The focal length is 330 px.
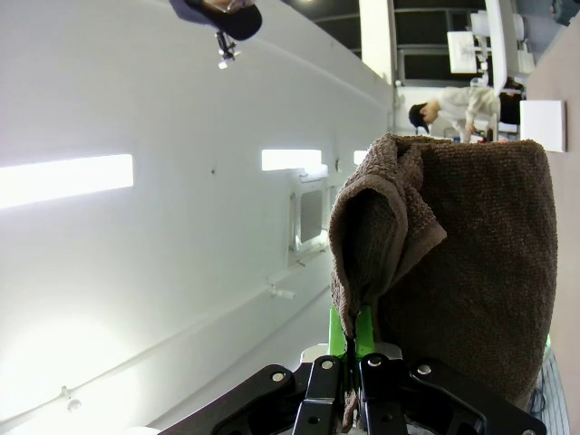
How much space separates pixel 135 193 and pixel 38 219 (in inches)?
22.36

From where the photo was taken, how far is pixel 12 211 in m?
1.085

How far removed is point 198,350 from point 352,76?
12.119ft

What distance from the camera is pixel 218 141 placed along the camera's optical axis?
7.080 ft

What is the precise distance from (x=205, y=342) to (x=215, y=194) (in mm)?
1031

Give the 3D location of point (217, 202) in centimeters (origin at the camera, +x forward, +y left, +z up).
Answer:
(221.1, 45.7, 17.0)

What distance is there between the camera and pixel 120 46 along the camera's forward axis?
1426mm

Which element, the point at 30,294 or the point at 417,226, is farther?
the point at 30,294

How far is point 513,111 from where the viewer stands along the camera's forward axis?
1.860 m

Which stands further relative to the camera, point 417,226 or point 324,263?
point 324,263

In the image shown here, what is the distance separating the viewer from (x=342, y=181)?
12.846 ft

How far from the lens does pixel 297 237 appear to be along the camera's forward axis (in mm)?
3118

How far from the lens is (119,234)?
159.3 cm

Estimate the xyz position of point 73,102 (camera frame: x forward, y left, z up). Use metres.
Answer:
(1.280, 1.013, 0.598)

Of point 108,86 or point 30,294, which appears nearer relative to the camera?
point 30,294

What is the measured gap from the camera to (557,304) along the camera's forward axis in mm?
452

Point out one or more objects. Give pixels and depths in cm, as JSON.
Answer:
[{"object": "brown cloth", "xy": [462, 264], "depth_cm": 12.1}]

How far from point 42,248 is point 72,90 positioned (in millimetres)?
762
